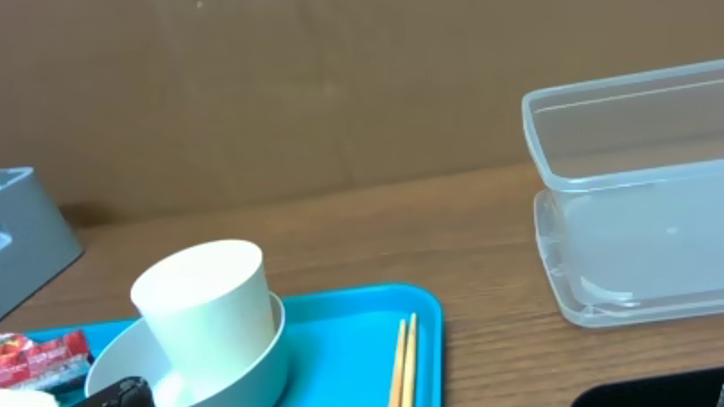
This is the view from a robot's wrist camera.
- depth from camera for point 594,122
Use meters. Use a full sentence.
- Along the camera's viewing axis, point 594,122 is 0.461 m out.
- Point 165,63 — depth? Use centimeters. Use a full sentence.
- The distance from the camera to point 165,63 is 62.8 cm.
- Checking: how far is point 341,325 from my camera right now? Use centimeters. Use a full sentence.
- From where the picture was taken, point 341,325 is about 43.1 cm away.
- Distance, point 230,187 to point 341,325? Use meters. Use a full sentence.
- Taking depth into account, point 230,187 and point 341,325 are 0.309 m apart.
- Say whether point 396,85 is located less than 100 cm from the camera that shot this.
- yes
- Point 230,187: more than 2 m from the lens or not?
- no
